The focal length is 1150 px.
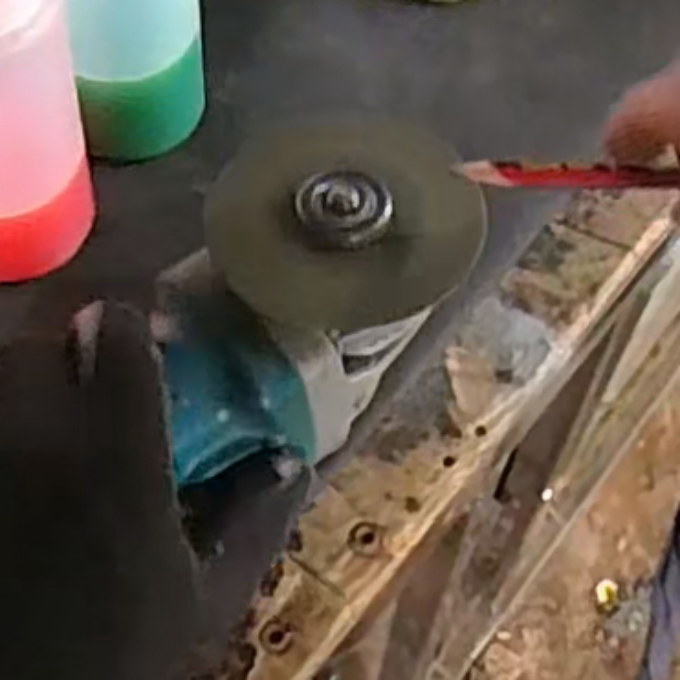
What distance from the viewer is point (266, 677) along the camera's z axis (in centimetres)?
38.7

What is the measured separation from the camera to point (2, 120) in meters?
0.386

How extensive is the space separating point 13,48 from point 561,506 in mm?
930

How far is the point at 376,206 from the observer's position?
367 mm

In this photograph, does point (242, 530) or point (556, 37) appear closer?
point (242, 530)

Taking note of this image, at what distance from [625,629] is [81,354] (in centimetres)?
105.5

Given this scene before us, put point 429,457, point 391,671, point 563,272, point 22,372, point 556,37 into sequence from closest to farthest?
1. point 22,372
2. point 429,457
3. point 563,272
4. point 556,37
5. point 391,671

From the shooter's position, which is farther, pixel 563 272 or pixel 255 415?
pixel 563 272

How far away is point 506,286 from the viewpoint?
477 mm

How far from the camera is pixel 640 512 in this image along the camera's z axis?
1.333 metres

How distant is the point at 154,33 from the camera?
437mm

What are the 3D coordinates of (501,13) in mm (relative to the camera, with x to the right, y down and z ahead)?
(77, -156, 549)

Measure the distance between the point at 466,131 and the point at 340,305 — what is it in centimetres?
18.7

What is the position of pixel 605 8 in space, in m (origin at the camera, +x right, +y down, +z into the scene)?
(0.127, -0.159, 0.551)

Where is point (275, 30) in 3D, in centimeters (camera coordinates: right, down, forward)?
(-3.0, -14.7, 54.4)

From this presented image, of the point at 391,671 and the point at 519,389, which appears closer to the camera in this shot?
the point at 519,389

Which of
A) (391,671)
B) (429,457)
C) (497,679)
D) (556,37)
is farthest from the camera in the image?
(497,679)

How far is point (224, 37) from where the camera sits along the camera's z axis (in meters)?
0.538

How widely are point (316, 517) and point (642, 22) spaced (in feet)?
0.947

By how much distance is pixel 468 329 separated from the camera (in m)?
0.465

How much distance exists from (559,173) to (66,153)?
185 mm

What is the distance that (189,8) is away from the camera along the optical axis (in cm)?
44.8

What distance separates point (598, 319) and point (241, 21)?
220 mm
